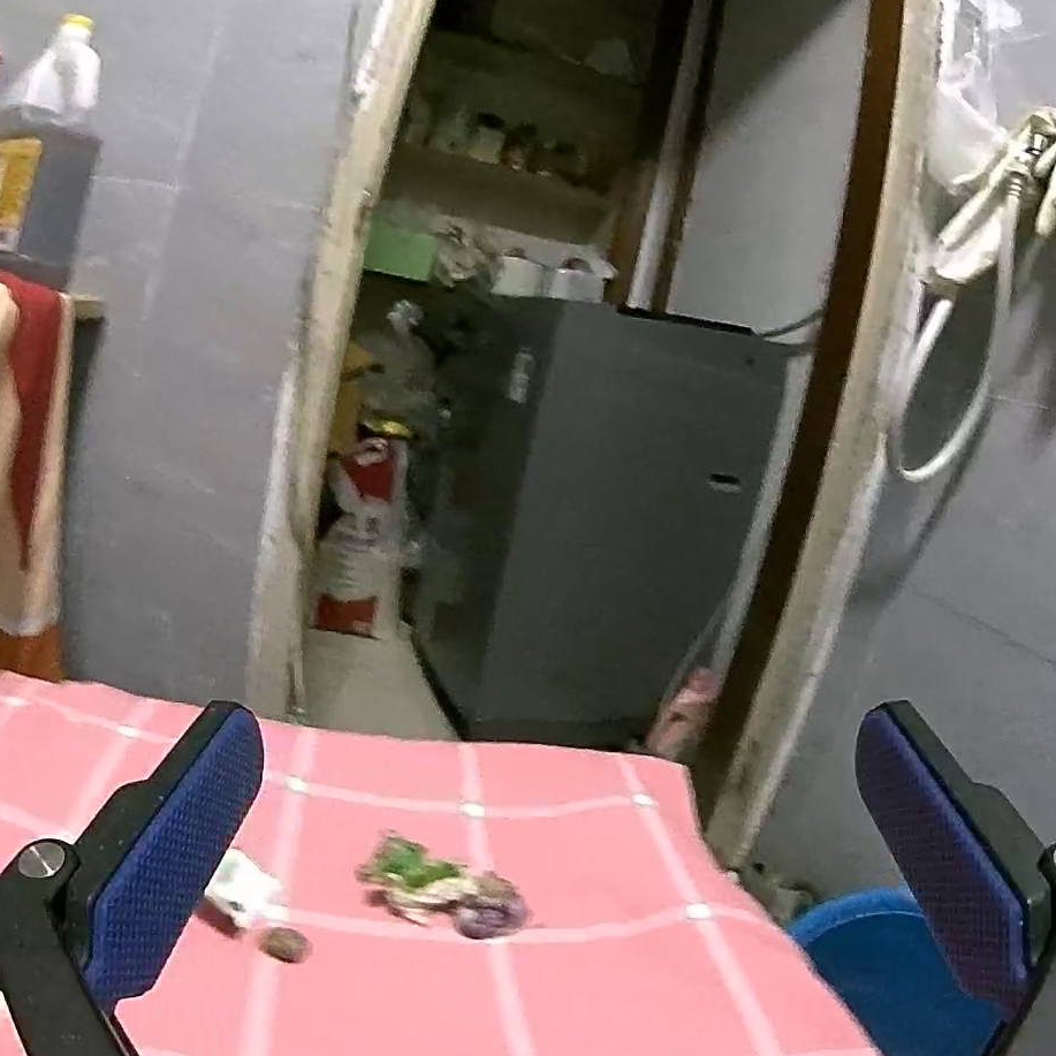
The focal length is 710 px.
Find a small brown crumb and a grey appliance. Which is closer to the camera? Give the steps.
Small brown crumb: at (282, 942), depth ≈ 24.9 cm
Grey appliance: at (602, 449), depth ≈ 118.6 cm
Depths: 24.9 < 118.6
Closer to the camera: small brown crumb
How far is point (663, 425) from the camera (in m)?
1.221
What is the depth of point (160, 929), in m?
0.068
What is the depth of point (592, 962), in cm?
28.5
